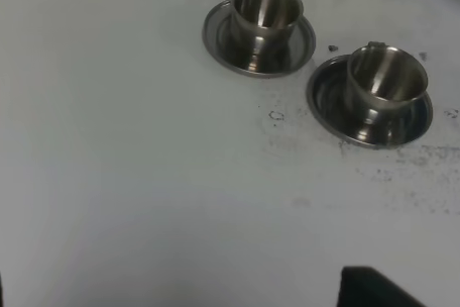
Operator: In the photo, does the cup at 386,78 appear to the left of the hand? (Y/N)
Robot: N
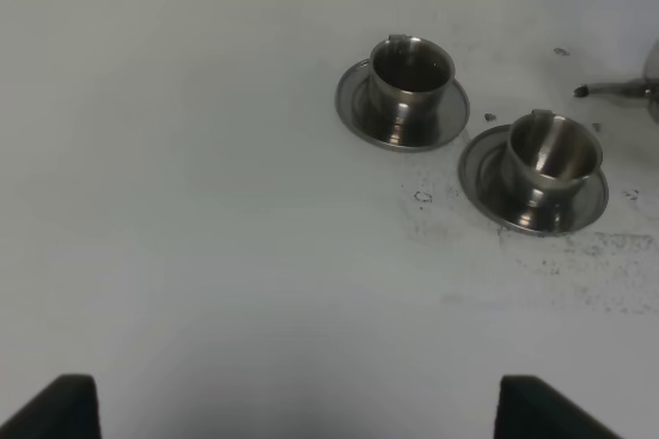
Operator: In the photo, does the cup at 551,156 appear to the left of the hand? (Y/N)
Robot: N
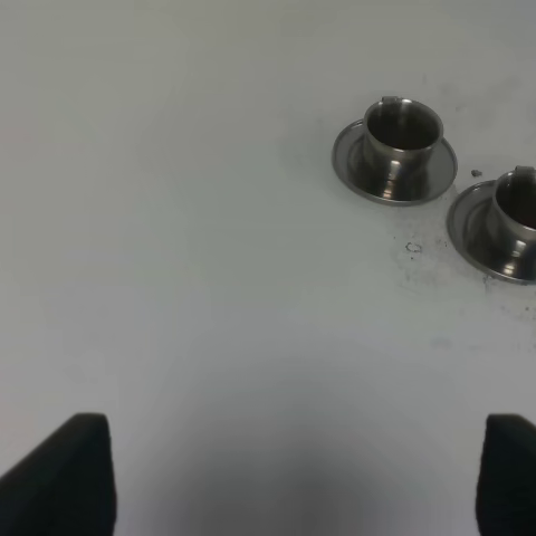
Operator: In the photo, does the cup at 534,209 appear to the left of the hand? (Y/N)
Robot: N
